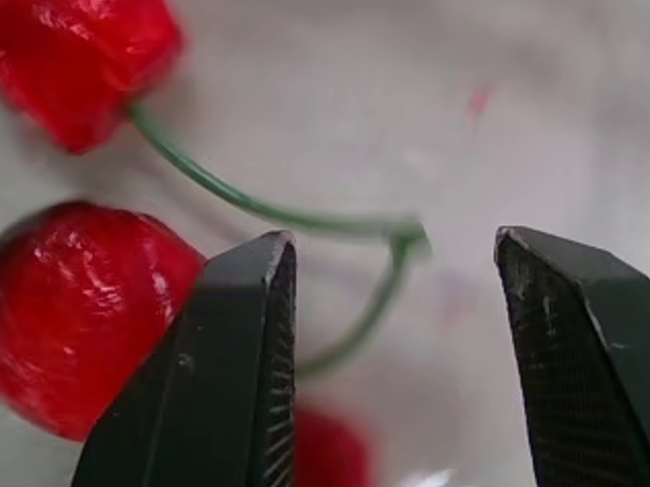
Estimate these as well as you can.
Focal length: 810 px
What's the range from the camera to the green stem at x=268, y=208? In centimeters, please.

roughly 12.0 centimeters

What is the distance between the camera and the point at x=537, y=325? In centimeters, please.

roughly 8.8 centimeters

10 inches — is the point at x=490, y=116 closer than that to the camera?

yes

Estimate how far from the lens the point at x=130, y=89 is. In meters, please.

roughly 0.110 meters

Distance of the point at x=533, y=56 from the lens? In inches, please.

roughly 4.6 inches

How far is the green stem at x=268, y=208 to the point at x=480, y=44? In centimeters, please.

roughly 4.0 centimeters

